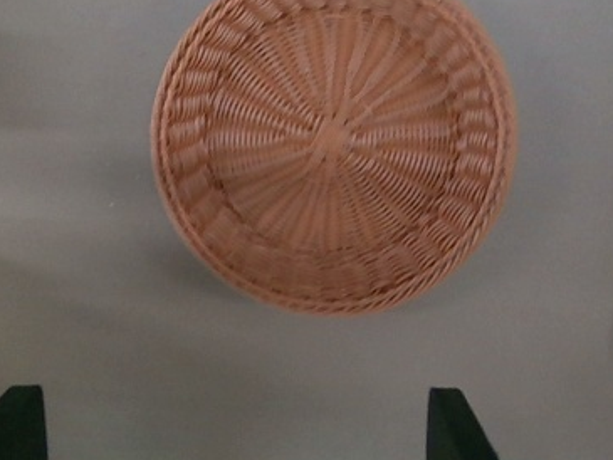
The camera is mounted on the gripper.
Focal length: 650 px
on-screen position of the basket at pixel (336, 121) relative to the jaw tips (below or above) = above
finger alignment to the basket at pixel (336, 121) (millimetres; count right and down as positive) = [54, -43]
